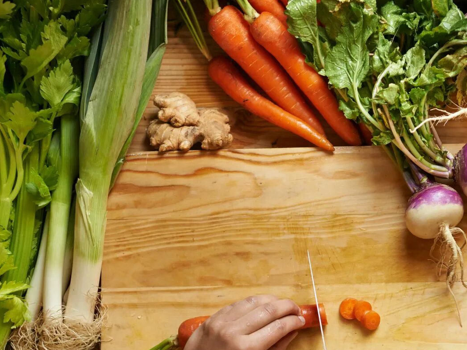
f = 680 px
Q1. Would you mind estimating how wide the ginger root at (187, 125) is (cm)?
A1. The ginger root at (187, 125): about 5.9 cm.

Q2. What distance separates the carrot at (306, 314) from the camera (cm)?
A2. Close to 73.4 cm.

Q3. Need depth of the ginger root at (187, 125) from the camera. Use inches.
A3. Its depth is about 30.3 in.

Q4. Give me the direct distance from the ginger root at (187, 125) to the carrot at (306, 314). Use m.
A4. About 0.253 m apart.

